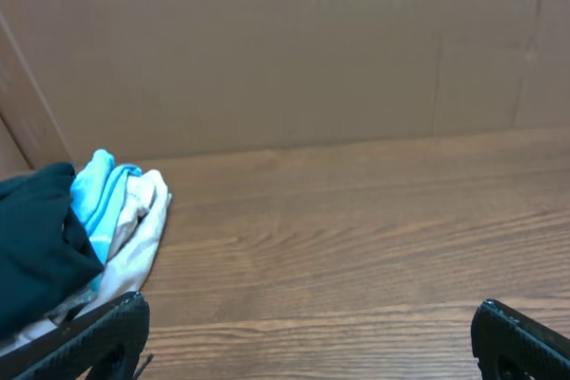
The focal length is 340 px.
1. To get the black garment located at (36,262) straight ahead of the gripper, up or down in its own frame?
Down
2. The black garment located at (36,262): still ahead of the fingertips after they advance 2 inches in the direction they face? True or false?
True
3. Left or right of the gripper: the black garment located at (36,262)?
Left
